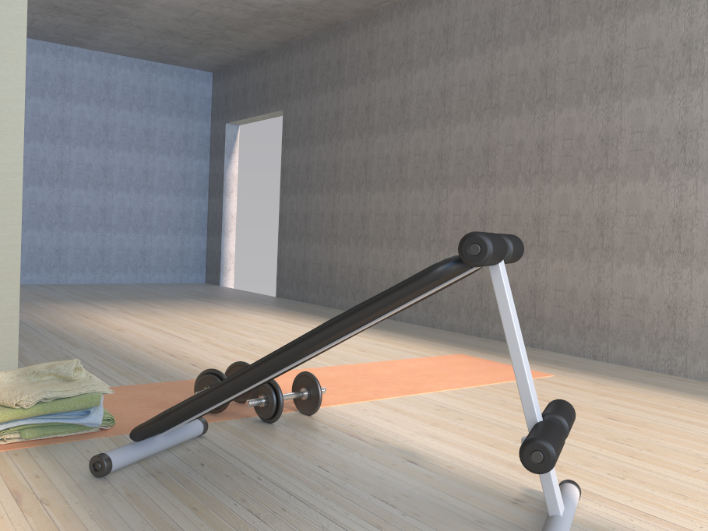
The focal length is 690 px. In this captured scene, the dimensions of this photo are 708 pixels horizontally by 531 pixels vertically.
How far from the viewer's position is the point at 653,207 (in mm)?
4041

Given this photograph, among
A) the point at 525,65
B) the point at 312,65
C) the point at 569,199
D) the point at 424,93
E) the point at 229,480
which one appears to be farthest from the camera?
the point at 312,65

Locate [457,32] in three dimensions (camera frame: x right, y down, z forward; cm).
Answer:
(81, -182, 537)

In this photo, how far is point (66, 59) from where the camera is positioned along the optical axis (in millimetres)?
7990

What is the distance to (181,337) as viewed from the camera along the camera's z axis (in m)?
4.57

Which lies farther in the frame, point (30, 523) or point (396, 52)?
point (396, 52)

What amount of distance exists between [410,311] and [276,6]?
302cm

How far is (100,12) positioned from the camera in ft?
21.8

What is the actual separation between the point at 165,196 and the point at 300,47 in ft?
9.08

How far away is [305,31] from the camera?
700 centimetres

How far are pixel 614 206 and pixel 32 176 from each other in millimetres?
6405

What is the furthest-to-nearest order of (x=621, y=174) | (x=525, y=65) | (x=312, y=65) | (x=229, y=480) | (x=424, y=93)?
1. (x=312, y=65)
2. (x=424, y=93)
3. (x=525, y=65)
4. (x=621, y=174)
5. (x=229, y=480)

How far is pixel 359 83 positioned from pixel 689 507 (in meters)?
5.13

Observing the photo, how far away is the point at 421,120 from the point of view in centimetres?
570

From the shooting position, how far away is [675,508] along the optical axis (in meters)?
1.94

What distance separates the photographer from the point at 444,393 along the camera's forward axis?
325 centimetres

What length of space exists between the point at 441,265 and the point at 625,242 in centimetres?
293

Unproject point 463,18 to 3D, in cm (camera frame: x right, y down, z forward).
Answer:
(85, -191, 532)

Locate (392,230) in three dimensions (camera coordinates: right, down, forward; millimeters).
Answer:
(332, -309, 6006)

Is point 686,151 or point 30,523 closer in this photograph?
point 30,523

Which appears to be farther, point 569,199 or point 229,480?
point 569,199

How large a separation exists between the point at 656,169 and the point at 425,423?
232cm

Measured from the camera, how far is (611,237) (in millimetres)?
4271
